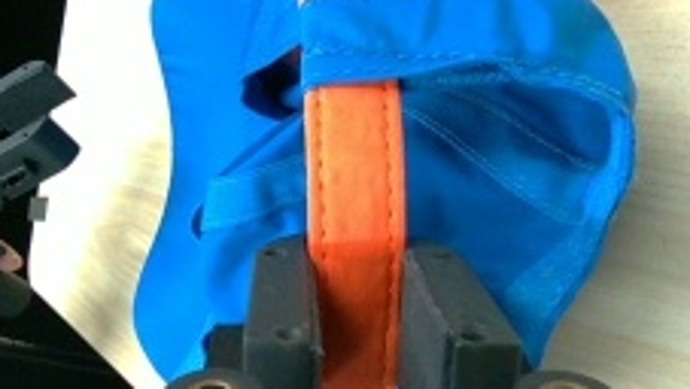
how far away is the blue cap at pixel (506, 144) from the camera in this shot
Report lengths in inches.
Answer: 5.6
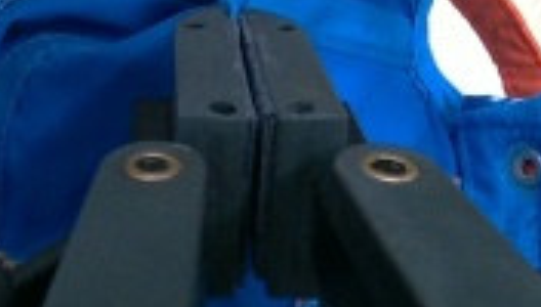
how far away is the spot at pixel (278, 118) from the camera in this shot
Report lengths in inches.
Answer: 3.3
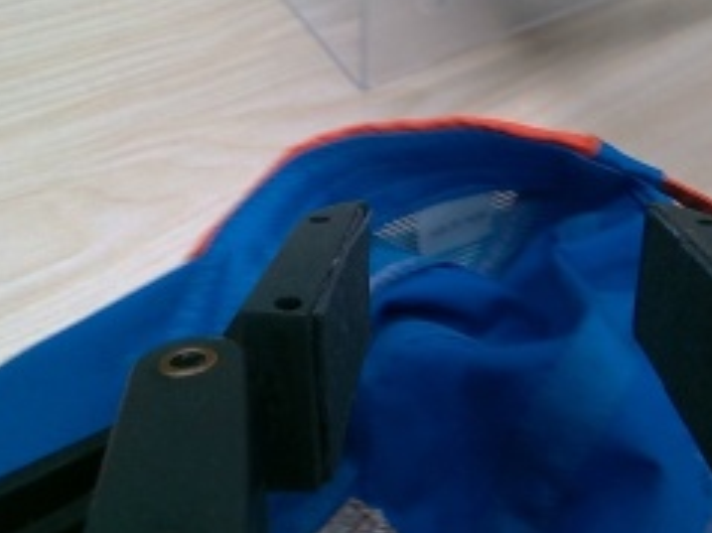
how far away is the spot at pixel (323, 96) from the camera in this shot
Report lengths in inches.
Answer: 9.5
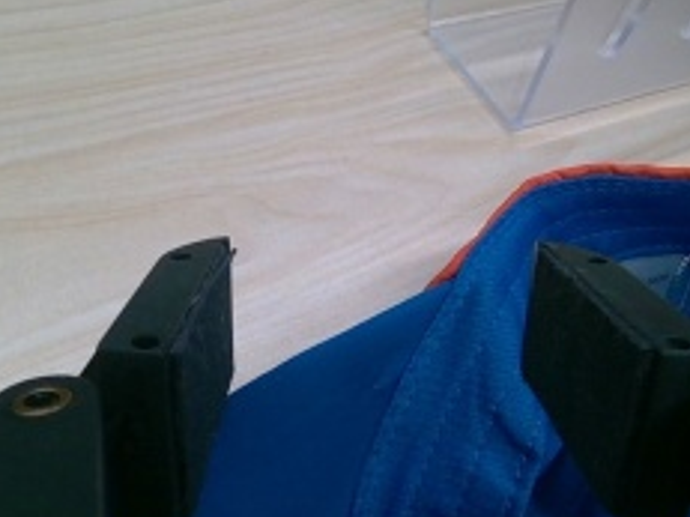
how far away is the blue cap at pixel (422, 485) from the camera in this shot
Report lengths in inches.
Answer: 4.8
